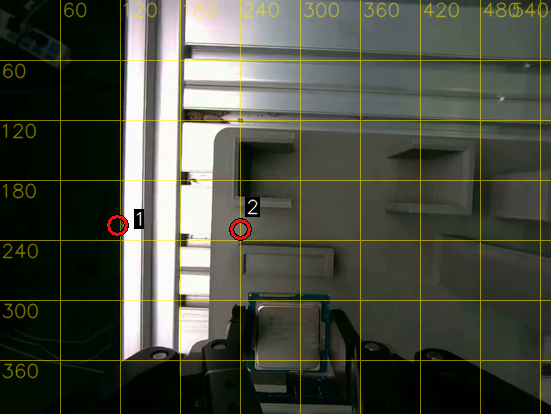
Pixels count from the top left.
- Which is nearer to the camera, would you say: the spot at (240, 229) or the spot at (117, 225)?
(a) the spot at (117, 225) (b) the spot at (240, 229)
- (b) the spot at (240, 229)
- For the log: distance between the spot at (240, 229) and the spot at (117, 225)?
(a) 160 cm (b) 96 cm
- (b) 96 cm
